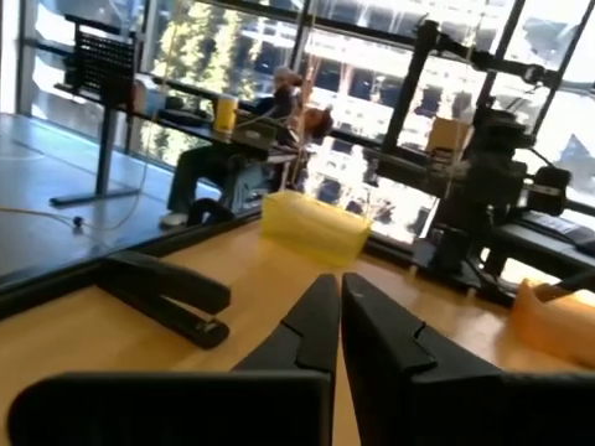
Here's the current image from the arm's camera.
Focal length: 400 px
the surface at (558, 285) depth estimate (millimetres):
653
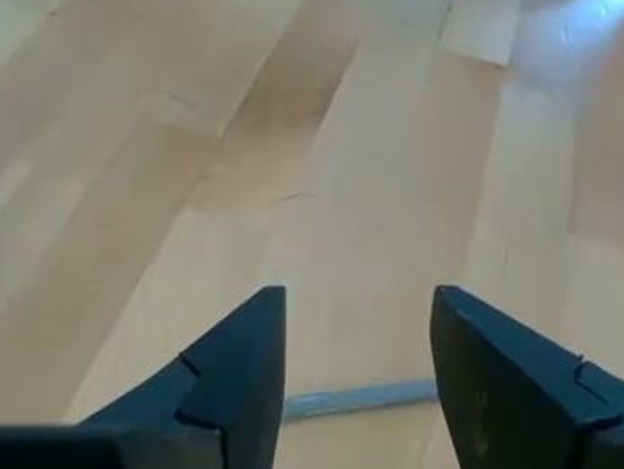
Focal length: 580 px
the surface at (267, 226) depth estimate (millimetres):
287
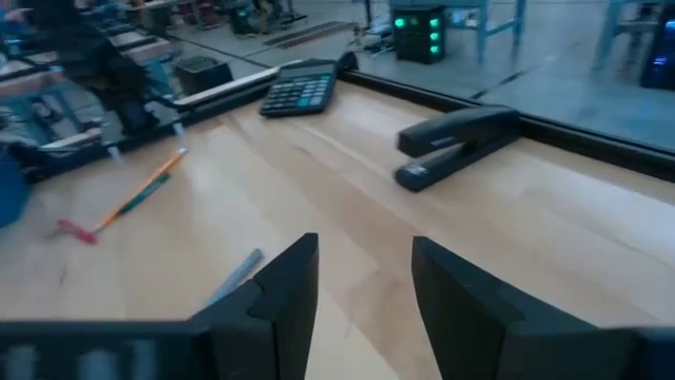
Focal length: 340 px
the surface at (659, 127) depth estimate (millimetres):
1826
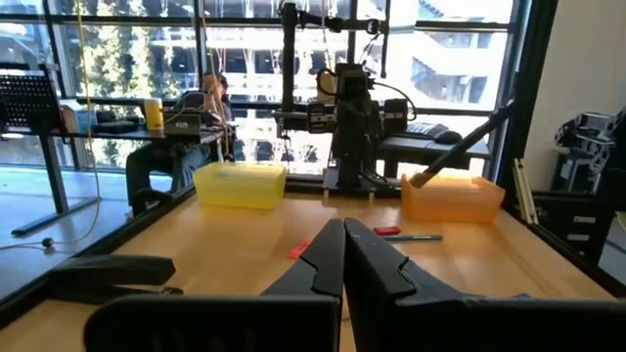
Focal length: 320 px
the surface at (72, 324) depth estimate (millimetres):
337
